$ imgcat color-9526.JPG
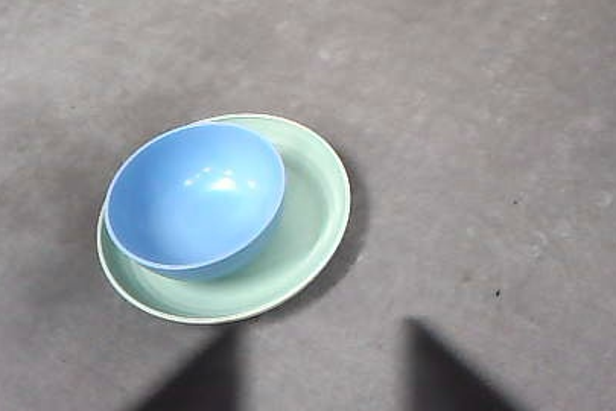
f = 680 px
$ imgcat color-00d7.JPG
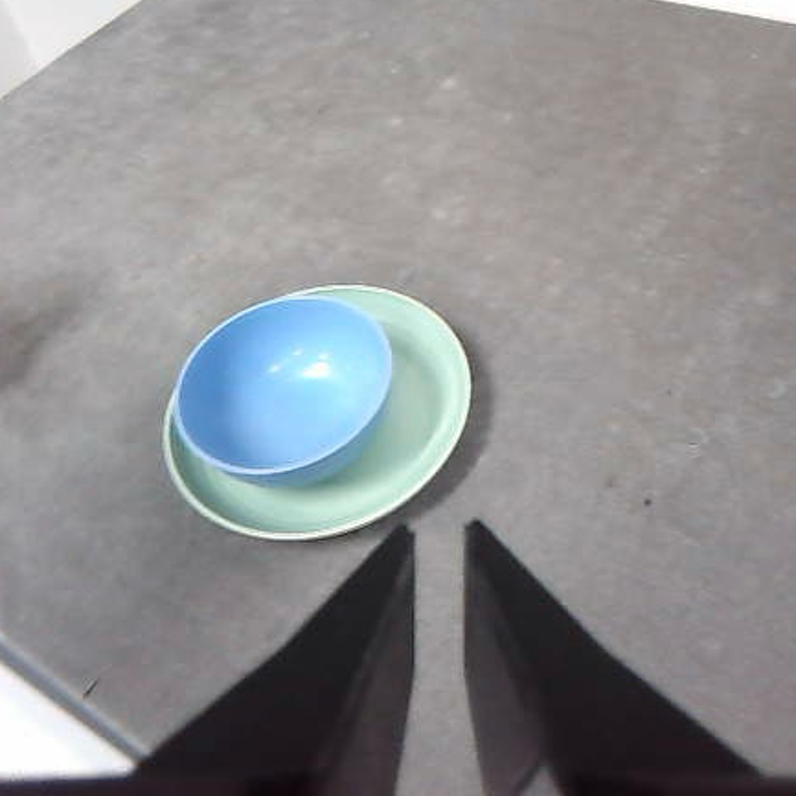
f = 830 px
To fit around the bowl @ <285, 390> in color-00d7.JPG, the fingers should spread 129 mm.
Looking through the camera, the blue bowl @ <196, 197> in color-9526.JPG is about 557 mm away.
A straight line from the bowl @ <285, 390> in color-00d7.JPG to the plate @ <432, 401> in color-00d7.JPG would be 100 mm long.
